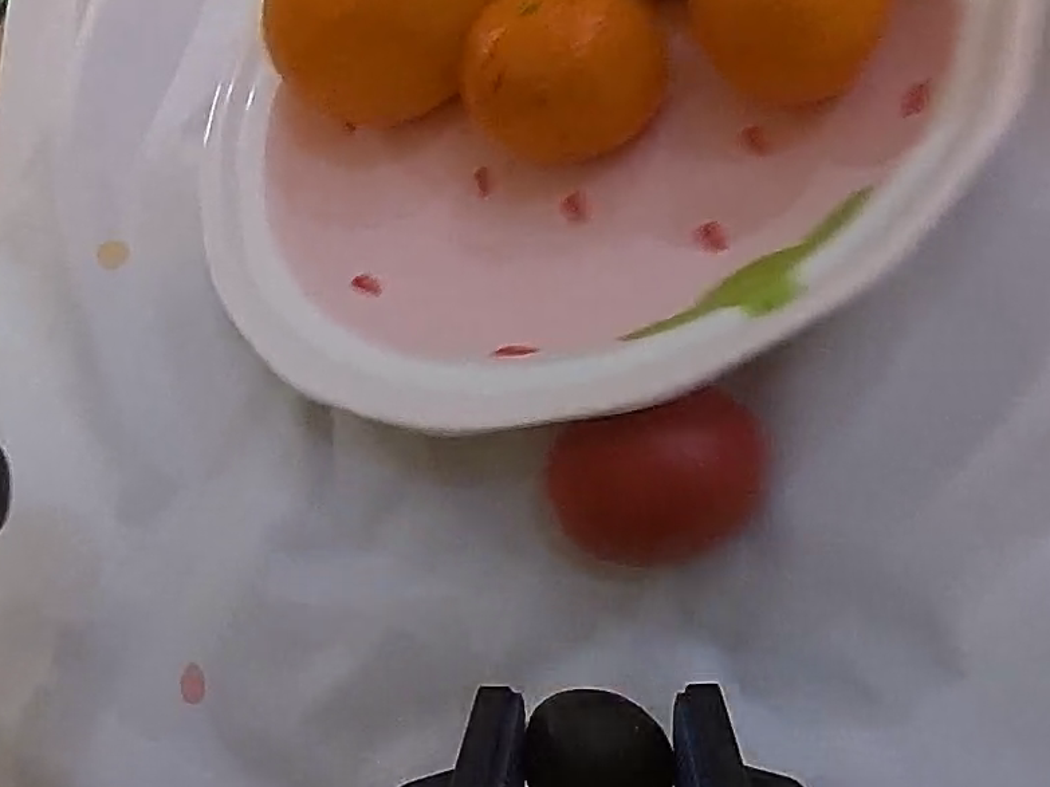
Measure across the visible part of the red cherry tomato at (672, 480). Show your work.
Actual span ≈ 3.8 cm
Opposite edges: (553, 514), (767, 455)
Apparent span = √((767 - 553)² + (514 - 455)²) = 222 px
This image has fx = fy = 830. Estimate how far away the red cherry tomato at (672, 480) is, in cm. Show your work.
Depth = focal length × actual span / apparent span = 830 × 3.8 / 222 = 14.2 cm
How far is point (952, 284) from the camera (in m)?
0.132
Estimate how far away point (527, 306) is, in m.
0.165
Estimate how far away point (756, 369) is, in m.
0.146
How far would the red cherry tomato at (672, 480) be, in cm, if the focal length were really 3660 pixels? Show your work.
Depth = focal length × actual span / apparent span = 3660 × 3.8 / 222 = 62.6 cm
